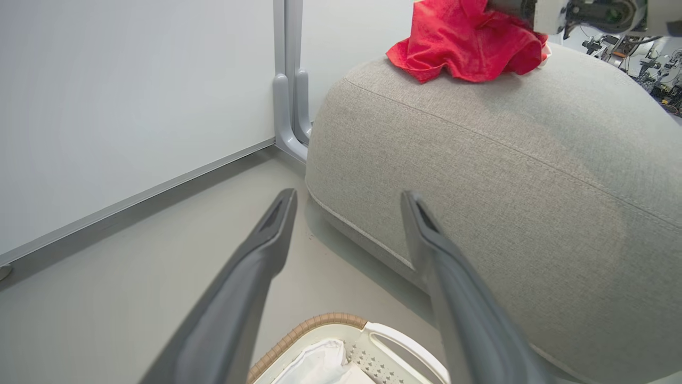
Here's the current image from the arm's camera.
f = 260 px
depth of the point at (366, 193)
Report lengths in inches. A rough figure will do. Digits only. 15
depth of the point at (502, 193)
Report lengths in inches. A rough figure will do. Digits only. 11
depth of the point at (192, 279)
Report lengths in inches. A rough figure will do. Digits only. 17
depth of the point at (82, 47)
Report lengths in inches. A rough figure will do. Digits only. 12
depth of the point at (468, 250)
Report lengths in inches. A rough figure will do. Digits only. 12
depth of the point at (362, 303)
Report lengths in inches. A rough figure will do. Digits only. 18
